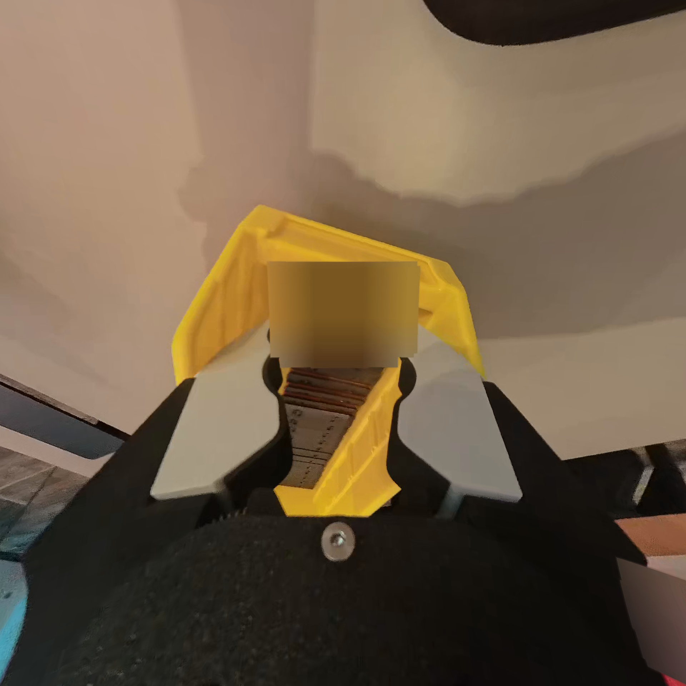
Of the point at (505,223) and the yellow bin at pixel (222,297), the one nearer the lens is the yellow bin at pixel (222,297).
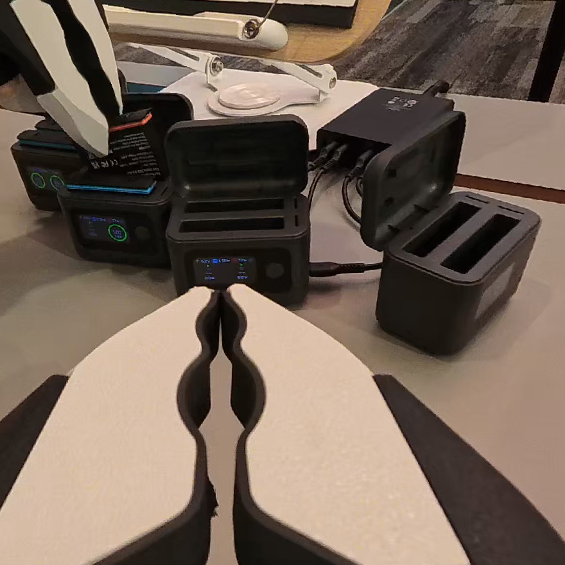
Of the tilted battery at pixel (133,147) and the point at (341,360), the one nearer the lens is the point at (341,360).
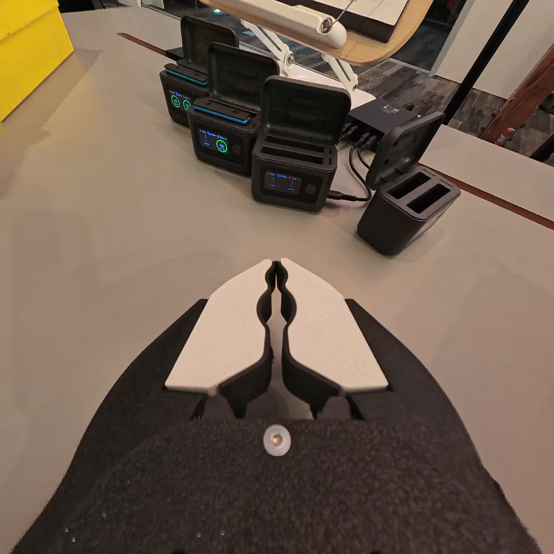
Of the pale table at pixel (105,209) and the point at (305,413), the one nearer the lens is the point at (305,413).
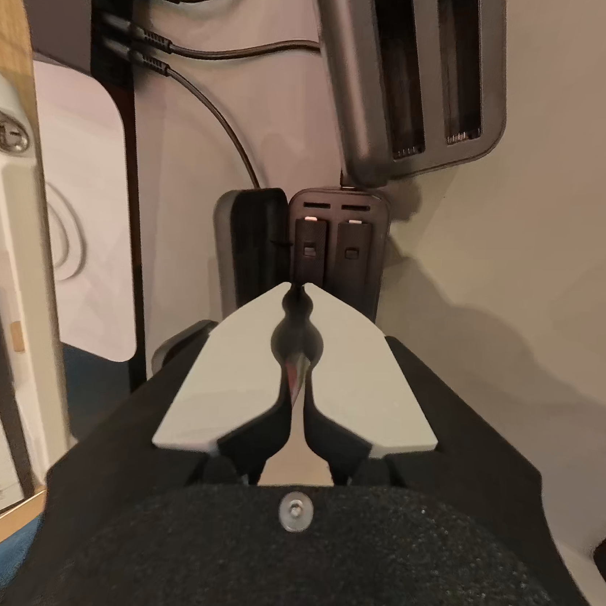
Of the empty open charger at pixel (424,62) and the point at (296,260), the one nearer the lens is the empty open charger at pixel (424,62).
